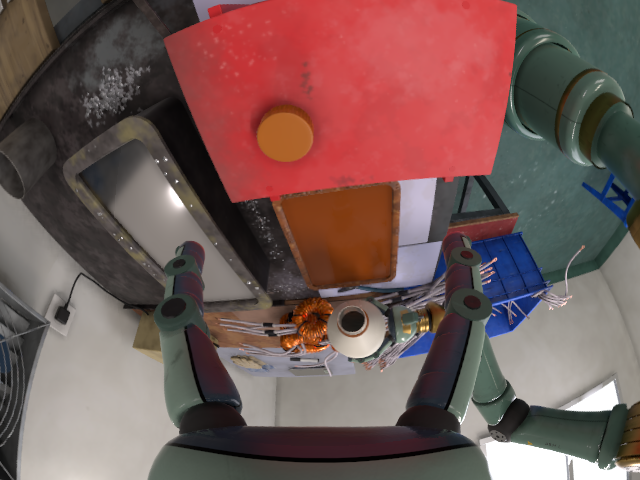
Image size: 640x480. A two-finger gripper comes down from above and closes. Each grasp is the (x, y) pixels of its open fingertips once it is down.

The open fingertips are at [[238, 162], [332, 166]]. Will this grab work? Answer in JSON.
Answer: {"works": false, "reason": "slips"}

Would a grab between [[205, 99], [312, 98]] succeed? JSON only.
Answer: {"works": false, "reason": "slips"}

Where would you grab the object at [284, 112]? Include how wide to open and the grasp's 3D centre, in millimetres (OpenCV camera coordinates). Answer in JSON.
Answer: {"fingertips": [[245, 121], [328, 138]], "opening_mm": 60, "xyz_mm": [-23, -77, 170]}

